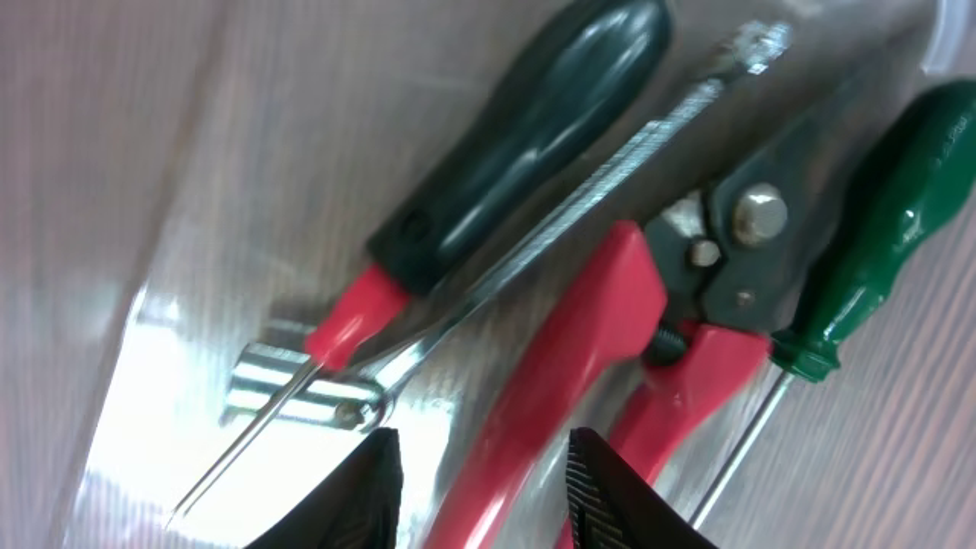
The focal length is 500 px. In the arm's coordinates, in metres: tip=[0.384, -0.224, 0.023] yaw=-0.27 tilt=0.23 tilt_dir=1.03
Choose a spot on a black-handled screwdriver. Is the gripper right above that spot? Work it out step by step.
Black-handled screwdriver: pixel (519, 153)
Going straight down, the gripper lands at: (477, 378)
Offset right in the image ≈ 0.006 m
Offset up in the image ≈ 0.056 m
Image right, in the arm's axes = (cos(yaw), sin(yaw)) = (cos(-0.27), sin(-0.27)) = (0.964, -0.267)
Image up, in the arm's axes = (-sin(yaw), cos(yaw)) = (0.267, 0.964)
Move = offset right × image right + offset up × image up = 0.006 × (0.964, -0.267) + 0.056 × (0.267, 0.964) = (0.021, 0.052) m
Goal = tip + move = (0.384, -0.224) + (0.021, 0.052) = (0.405, -0.172) m
Distance to move = √(0.021² + 0.052²) = 0.056 m
Lined up (within 0.02 m)? 0.056 ≥ 0.02, so no
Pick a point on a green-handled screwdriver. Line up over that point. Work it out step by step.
Green-handled screwdriver: pixel (870, 229)
Going straight down, the gripper lands at: (477, 378)
Offset right in the image ≈ 0.087 m
Offset up in the image ≈ 0.041 m
Image right, in the arm's axes = (cos(yaw), sin(yaw)) = (cos(-0.27), sin(-0.27)) = (0.964, -0.267)
Image up, in the arm's axes = (-sin(yaw), cos(yaw)) = (0.267, 0.964)
Move = offset right × image right + offset up × image up = 0.087 × (0.964, -0.267) + 0.041 × (0.267, 0.964) = (0.095, 0.016) m
Goal = tip + move = (0.384, -0.224) + (0.095, 0.016) = (0.479, -0.208) m
Distance to move = √(0.095² + 0.016²) = 0.096 m
Lined up already (within 0.02 m)? 0.096 ≥ 0.02, so no
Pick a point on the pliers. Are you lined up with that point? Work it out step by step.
Pliers: pixel (670, 319)
Going straight down, the gripper lands at: (477, 378)
Offset right in the image ≈ 0.041 m
Offset up in the image ≈ 0.021 m
Image right, in the arm's axes = (cos(yaw), sin(yaw)) = (cos(-0.27), sin(-0.27)) = (0.964, -0.267)
Image up, in the arm's axes = (-sin(yaw), cos(yaw)) = (0.267, 0.964)
Move = offset right × image right + offset up × image up = 0.041 × (0.964, -0.267) + 0.021 × (0.267, 0.964) = (0.045, 0.009) m
Goal = tip + move = (0.384, -0.224) + (0.045, 0.009) = (0.429, -0.215) m
Distance to move = √(0.045² + 0.009²) = 0.046 m
Lined up (within 0.02 m)? 0.046 ≥ 0.02, so no
